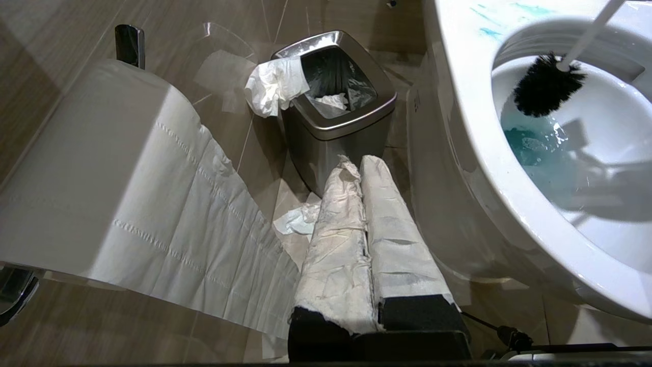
the toilet brush at x=547, y=84 range from camera = 19 in.
estimated depth of the spot at pixel x=157, y=217 = 6 in.
spatial distance the toilet brush at x=547, y=84 to the spot at pixel x=286, y=21 = 21 in.
Distance (the spot at pixel x=311, y=16, the spot at pixel x=56, y=181) = 38 in.
the spot at pixel x=311, y=16 distance from viewpoint = 37 in.
the spot at pixel x=56, y=181 z-depth = 5 in.
